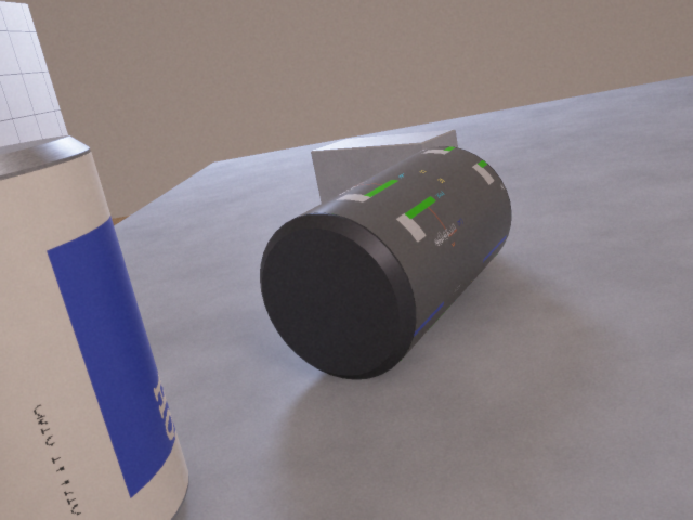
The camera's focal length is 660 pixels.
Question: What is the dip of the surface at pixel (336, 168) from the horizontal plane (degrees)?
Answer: 90 degrees

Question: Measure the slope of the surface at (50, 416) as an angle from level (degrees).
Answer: 90 degrees

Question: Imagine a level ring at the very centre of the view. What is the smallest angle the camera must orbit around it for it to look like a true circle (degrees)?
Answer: 73 degrees

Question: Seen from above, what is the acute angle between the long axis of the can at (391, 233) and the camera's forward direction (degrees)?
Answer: 33 degrees

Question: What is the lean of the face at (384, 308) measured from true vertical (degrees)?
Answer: 0 degrees

